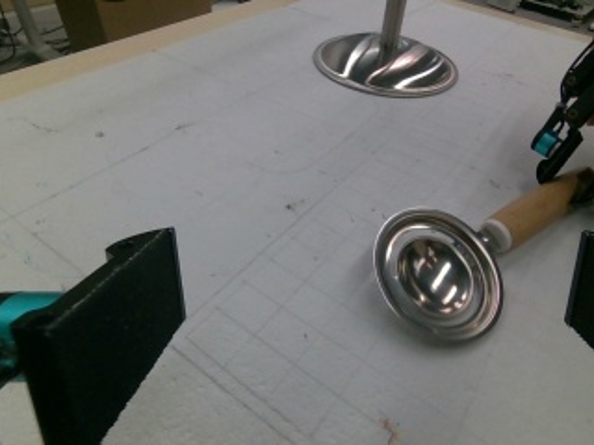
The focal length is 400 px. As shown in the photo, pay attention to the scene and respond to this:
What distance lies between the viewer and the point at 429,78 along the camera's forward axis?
37.9cm

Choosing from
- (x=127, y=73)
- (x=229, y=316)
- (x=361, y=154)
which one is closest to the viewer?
(x=229, y=316)

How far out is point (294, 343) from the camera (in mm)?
182

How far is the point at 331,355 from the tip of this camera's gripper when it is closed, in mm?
86

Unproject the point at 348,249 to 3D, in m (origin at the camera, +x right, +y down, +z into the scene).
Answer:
(0.029, 0.015, 0.226)

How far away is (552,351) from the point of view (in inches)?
7.14

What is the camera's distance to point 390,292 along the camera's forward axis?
0.660 feet

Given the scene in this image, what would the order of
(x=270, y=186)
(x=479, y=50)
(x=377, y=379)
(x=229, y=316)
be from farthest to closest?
(x=479, y=50)
(x=270, y=186)
(x=229, y=316)
(x=377, y=379)

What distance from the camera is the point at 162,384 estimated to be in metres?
0.168

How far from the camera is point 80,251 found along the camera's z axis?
22.0 centimetres

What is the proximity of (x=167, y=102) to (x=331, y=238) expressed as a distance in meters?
0.195

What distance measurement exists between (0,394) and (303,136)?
23.0 cm

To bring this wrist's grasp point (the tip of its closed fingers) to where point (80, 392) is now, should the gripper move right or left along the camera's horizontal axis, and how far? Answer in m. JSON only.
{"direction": "left", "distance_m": 0.053}

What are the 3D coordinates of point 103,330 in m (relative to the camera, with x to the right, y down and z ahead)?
(-0.031, 0.018, 0.068)

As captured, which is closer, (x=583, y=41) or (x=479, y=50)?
(x=479, y=50)

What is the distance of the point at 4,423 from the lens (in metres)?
0.152

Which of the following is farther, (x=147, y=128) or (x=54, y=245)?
(x=147, y=128)

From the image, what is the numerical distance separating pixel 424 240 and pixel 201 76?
25.9 centimetres

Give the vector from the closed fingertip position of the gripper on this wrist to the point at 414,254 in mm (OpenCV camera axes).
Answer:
(45, 12, 108)

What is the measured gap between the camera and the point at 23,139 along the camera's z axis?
292 mm

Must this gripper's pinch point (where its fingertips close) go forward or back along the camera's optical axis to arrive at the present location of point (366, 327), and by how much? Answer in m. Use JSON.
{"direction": "forward", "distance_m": 0.078}

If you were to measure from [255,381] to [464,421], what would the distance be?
8.8 cm

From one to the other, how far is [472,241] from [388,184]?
0.239 feet

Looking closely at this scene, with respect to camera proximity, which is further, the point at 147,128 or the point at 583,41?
the point at 583,41

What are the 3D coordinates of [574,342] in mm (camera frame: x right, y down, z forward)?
(137, 59, 185)

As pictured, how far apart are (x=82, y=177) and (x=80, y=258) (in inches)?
2.82

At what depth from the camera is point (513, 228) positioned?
0.222 m
